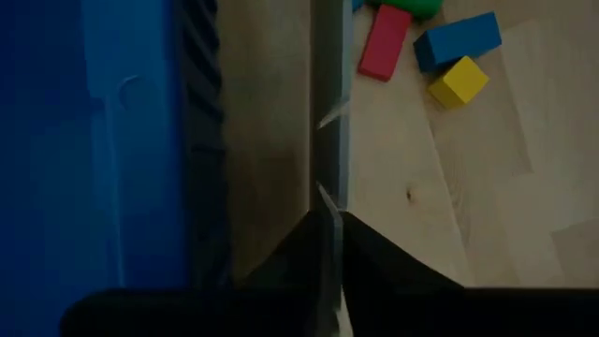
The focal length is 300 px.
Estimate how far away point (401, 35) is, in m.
0.276
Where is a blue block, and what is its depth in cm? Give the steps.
Location: (469, 36)
Edge pixels: (451, 23), (462, 56)
Span in the image = √((462 − 451)² + (56 − 23)²) = 35 px
Physical span ≈ 3.0 cm
Distance from the camera = focal length × physical span ÷ span in the image = 300 × 3.0 ÷ 35 = 25.7 cm
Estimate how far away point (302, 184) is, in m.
0.280
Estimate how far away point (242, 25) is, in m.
0.274
